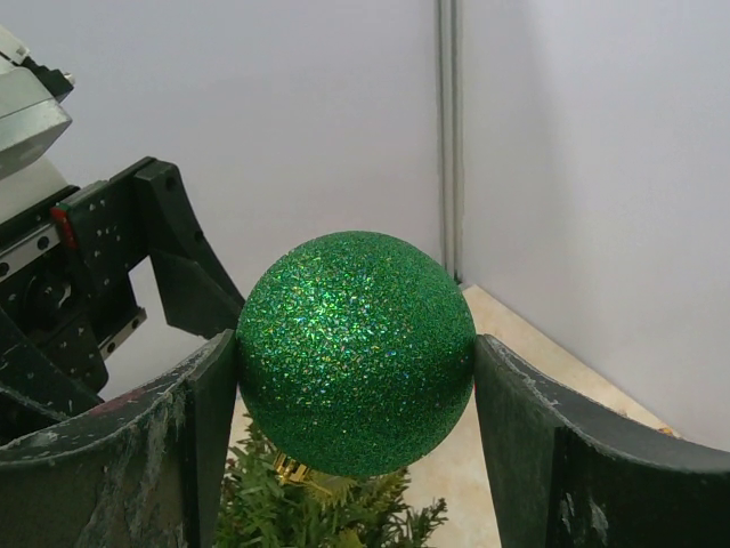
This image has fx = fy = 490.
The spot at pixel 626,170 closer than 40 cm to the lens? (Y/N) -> N
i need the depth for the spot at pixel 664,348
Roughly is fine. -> 63 cm
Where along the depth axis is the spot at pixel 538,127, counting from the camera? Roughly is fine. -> 68 cm
